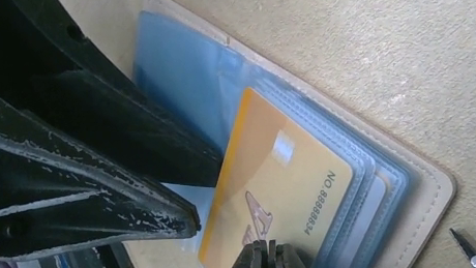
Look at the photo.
tool tip to the beige card @ [285, 176] (cm): 1.9
